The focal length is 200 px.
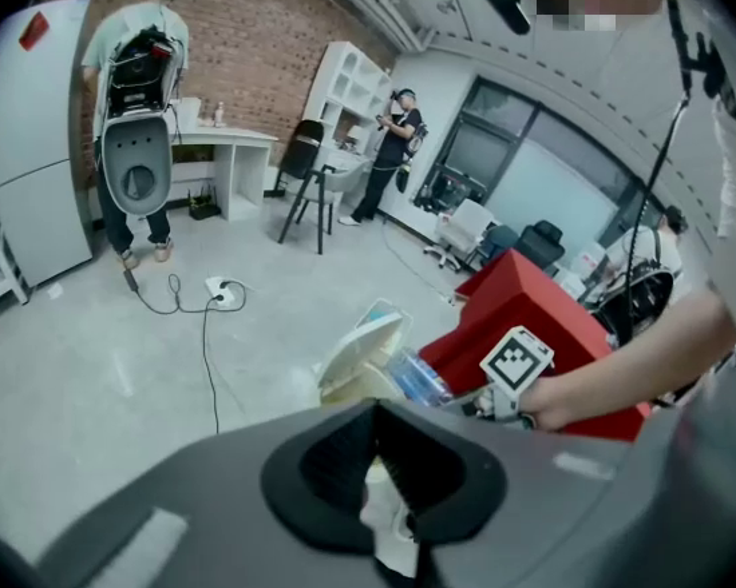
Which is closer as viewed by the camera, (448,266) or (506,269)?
(506,269)

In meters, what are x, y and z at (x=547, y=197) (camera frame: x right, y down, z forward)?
(2.447, -1.358, 2.061)

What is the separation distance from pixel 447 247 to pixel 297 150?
7.209 feet

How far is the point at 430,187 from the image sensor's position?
2.901 metres

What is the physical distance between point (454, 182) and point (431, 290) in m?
2.004

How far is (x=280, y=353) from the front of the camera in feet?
2.901

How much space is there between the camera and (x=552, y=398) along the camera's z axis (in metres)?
0.168

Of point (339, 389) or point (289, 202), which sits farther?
point (289, 202)

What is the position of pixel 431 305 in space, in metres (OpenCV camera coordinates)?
(0.547, 0.096, 1.689)

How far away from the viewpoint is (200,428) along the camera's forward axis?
20.73 inches

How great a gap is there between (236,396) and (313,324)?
0.532 metres

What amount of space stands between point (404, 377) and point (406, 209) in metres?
2.987

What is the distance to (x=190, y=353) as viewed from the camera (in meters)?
0.701

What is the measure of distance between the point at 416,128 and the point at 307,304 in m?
2.191

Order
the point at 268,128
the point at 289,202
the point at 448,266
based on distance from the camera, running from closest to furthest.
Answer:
1. the point at 268,128
2. the point at 289,202
3. the point at 448,266

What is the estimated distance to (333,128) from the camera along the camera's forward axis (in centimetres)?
197.4

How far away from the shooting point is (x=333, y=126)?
195.3cm

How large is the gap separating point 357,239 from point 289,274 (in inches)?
39.77

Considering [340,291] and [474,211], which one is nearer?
[340,291]

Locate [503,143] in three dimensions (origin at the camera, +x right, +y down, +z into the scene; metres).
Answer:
(1.871, -2.126, 2.123)

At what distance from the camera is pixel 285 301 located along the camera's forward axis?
1.130 meters

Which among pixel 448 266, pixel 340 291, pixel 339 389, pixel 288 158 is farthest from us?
pixel 448 266

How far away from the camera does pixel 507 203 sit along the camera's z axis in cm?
239.3
